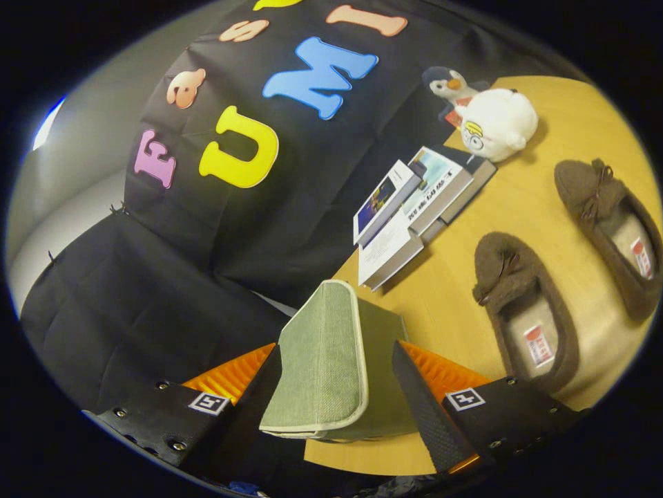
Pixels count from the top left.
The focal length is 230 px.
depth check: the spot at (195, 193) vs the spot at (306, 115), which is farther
the spot at (195, 193)
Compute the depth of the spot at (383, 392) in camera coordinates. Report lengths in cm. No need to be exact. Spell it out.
twenty-two centimetres
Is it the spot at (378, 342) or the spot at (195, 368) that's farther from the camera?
the spot at (195, 368)
